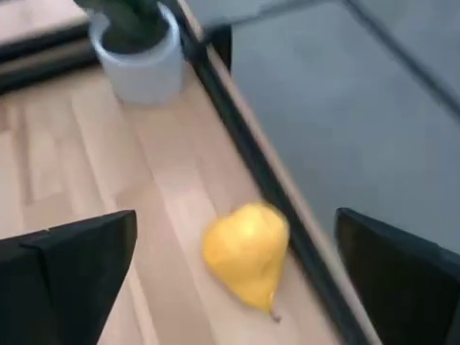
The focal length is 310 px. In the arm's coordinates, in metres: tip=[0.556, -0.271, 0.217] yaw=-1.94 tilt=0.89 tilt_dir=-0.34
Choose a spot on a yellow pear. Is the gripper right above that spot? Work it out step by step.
Yellow pear: pixel (246, 236)
Going straight down, the gripper lands at: (225, 306)
Offset right in the picture ≈ 0.018 m
Offset up in the picture ≈ 0.049 m
Picture right, in the arm's axes = (cos(yaw), sin(yaw)) = (cos(-1.94), sin(-1.94)) = (-0.361, -0.933)
Picture up, in the arm's axes = (-sin(yaw), cos(yaw)) = (0.933, -0.361)
Move = offset right × picture right + offset up × picture up = 0.018 × (-0.361, -0.933) + 0.049 × (0.933, -0.361) = (0.039, -0.034) m
New position = tip + move = (0.556, -0.271) + (0.039, -0.034) = (0.595, -0.305) m
Length of the move = √(0.039² + (-0.034)²) = 0.052 m
Lined up (within 0.02 m)? 0.052 ≥ 0.02, so no
